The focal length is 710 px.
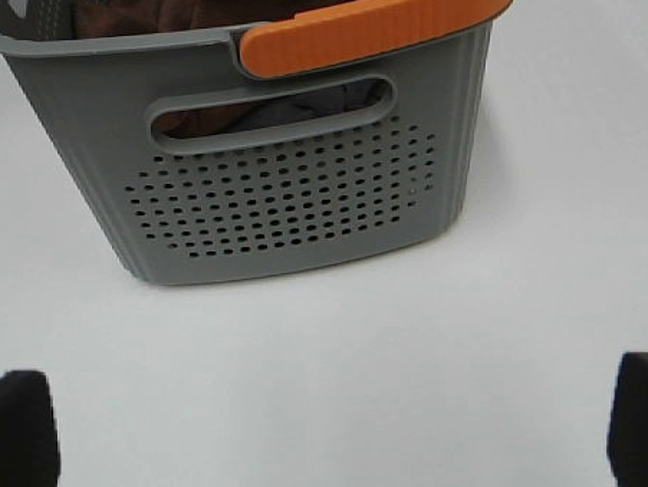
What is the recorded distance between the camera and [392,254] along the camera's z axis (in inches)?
17.97

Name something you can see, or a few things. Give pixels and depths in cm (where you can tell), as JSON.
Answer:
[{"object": "orange band", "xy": [403, 13]}, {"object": "basket", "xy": [303, 207], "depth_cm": 40.1}]

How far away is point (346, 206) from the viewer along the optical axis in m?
0.40

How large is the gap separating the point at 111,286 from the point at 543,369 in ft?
0.89

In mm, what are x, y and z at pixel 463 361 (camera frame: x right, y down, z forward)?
(79, 67, 404)

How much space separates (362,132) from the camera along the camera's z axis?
0.36 m

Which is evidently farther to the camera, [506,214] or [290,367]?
[506,214]

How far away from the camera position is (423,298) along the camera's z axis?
0.43 metres

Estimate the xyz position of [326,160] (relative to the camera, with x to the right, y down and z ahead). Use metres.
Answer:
(0.002, -0.044, 0.373)

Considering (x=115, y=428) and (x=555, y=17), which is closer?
(x=115, y=428)

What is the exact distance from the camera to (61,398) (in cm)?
41.1

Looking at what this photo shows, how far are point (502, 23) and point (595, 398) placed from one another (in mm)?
354

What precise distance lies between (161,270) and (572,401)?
24.6cm

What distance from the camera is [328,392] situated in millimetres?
398

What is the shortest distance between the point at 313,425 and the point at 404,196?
5.46 inches

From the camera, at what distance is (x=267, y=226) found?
0.41 metres

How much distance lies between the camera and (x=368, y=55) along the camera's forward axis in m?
0.32

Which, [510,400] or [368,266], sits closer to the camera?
[510,400]
